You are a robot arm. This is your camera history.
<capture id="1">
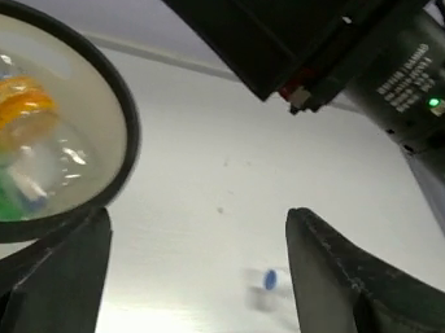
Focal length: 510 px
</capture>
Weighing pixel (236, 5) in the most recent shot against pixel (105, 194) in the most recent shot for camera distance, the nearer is pixel (236, 5) in the most recent shot.
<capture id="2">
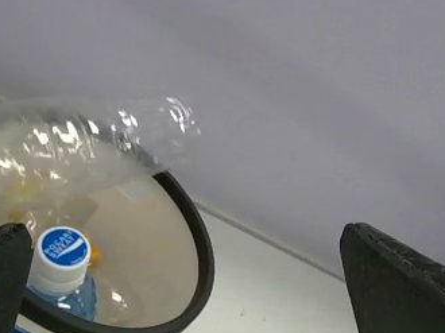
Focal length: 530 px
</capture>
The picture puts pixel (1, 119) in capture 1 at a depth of 322mm.
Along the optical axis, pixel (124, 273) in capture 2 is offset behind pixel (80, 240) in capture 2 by 144mm.
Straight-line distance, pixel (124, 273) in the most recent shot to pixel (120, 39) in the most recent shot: 423mm.
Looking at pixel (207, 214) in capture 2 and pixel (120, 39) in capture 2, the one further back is pixel (207, 214) in capture 2.
